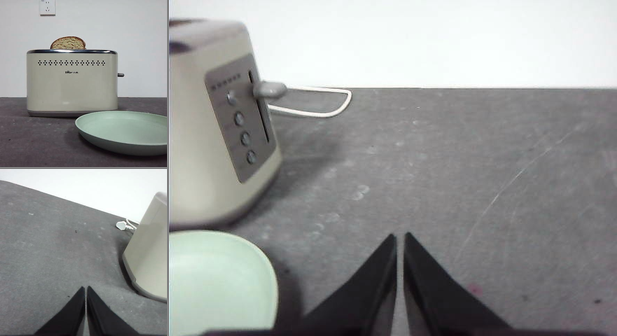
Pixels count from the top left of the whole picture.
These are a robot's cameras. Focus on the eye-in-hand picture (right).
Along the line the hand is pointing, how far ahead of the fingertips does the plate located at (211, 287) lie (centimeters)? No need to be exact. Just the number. 10
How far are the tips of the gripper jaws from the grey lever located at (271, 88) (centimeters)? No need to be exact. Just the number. 26
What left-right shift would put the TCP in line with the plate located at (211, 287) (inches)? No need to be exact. 6 to the left
